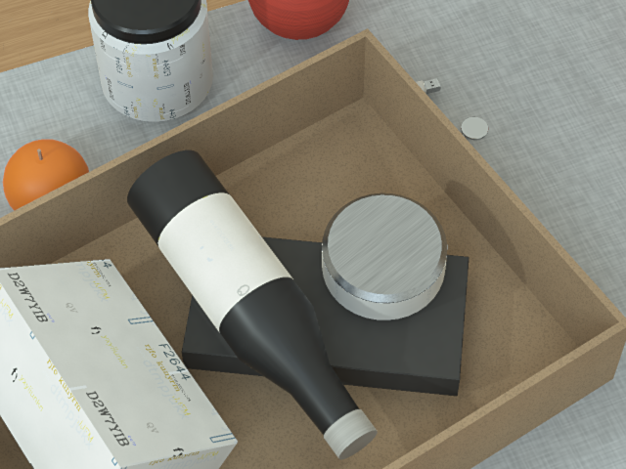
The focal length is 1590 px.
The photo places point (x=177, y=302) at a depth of 1120 millimeters.
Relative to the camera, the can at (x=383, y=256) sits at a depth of 1067 millimeters.
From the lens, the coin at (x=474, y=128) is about 1204 millimeters away.
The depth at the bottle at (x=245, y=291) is 1024 millimeters.
